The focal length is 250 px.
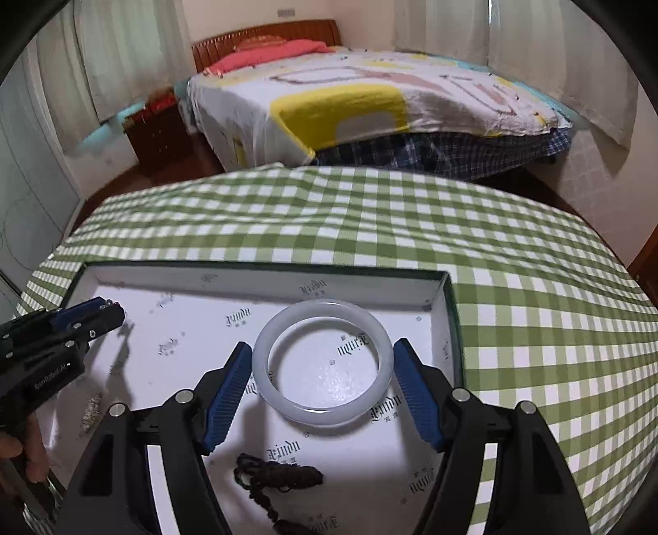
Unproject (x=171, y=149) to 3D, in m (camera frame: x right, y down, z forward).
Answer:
(-1.158, -1.031, 1.503)

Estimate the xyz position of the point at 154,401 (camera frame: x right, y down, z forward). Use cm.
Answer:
(-11.2, 8.1, 13.0)

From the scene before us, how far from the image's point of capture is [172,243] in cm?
21.0

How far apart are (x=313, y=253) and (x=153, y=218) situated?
21.8 centimetres

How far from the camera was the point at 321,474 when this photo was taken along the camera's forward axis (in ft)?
0.31

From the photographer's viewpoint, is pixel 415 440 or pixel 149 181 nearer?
pixel 415 440

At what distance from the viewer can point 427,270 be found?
131 millimetres

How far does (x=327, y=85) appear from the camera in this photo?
315mm

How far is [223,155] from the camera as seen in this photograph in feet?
2.51

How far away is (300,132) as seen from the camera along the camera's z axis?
11.35 inches

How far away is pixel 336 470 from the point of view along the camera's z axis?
0.339ft

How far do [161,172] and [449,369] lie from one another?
6.971ft

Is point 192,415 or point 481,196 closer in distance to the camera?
point 192,415

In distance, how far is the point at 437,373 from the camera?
8.4cm

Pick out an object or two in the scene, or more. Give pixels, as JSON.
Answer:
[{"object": "white bangle", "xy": [324, 416]}, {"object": "dark brown cord", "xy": [275, 477]}]

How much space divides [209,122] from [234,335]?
3.362ft

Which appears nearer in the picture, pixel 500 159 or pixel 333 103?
pixel 333 103

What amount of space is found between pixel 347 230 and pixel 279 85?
36.3 cm
